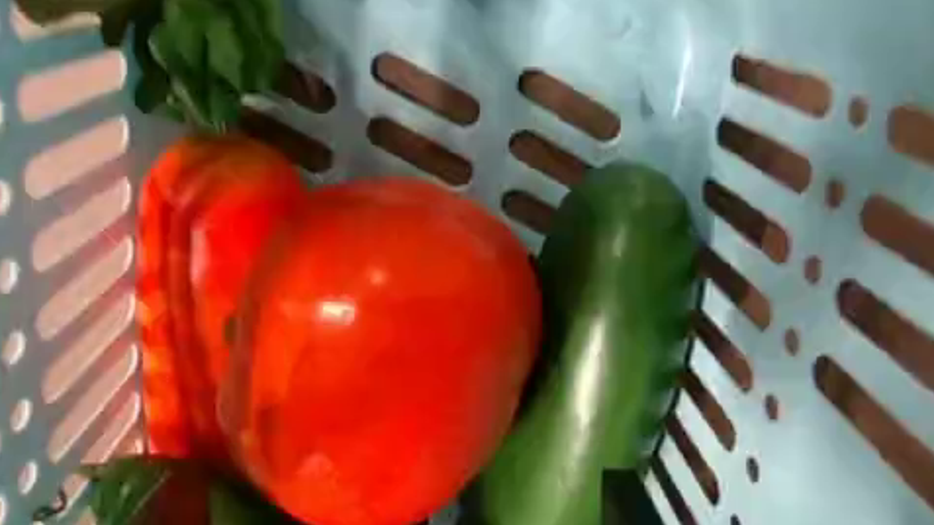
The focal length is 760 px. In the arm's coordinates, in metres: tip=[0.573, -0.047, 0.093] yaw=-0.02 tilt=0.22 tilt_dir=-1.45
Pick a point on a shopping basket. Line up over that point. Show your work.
Shopping basket: at (919, 0)
Going straight down, the gripper lands at: (410, 442)
Error right in the picture ~ 0.085 m
Error up in the picture ~ 0.095 m
Picture right, in the arm's axes = (cos(yaw), sin(yaw)) = (cos(-0.02), sin(-0.02)) = (1.000, -0.020)
Picture up, in the arm's axes = (-sin(yaw), cos(yaw)) = (0.020, 1.000)
Move = error right * picture right + error up * picture up = 0.085 * (1.000, -0.020) + 0.095 * (0.020, 1.000) = (0.087, 0.093) m
Target = tip + move = (0.573, -0.047) + (0.087, 0.093) = (0.660, 0.046) m
Length of the move = sqrt(0.087**2 + 0.093**2) = 0.127 m
Already lined up (within 0.02 m)? 0.127 >= 0.02, so no
